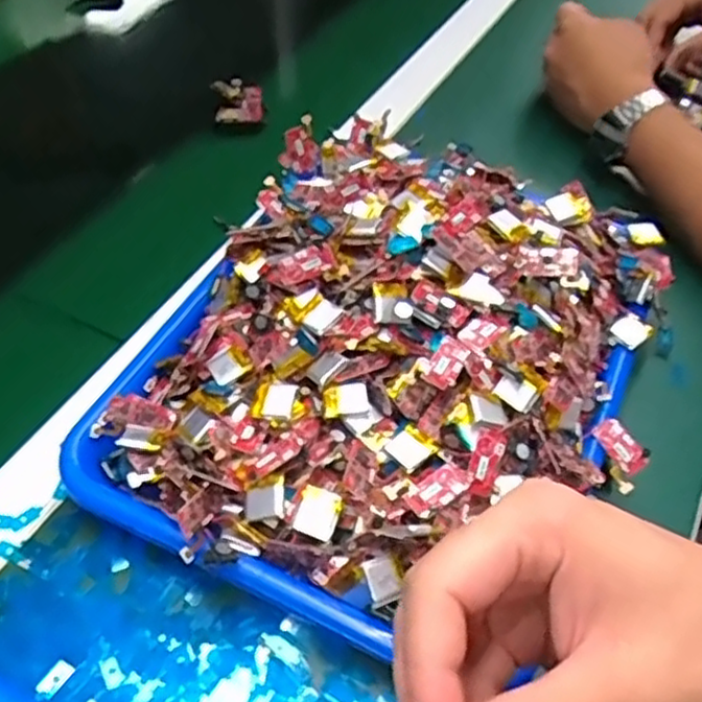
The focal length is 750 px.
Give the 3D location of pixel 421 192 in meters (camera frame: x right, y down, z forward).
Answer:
(0.040, -0.089, 0.423)

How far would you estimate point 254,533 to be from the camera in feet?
1.130

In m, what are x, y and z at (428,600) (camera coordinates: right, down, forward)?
(0.021, 0.068, 0.203)

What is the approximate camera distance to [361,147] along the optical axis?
0.531m

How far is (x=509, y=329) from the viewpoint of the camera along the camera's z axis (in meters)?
0.382

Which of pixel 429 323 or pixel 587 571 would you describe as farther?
pixel 429 323

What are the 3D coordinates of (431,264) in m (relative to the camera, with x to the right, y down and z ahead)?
(0.043, -0.046, 0.402)

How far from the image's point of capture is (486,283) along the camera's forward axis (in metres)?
0.397

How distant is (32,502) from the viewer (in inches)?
15.28

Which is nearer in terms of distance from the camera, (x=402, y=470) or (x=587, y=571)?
(x=587, y=571)

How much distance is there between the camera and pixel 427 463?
1.144 feet

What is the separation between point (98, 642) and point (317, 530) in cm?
11.6

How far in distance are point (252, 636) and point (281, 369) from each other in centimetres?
13.0

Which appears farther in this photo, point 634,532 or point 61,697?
point 61,697

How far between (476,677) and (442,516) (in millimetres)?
99

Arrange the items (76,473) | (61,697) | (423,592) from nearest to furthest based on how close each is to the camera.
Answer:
(423,592)
(61,697)
(76,473)

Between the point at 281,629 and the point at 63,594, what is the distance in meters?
0.106

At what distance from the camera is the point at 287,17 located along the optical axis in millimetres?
1210

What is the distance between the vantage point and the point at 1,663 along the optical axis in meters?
0.334

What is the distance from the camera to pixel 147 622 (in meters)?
0.354

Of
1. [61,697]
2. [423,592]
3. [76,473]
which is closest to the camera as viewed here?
[423,592]

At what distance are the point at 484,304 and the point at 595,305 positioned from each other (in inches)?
3.60

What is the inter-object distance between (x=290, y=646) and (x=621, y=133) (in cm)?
43.3
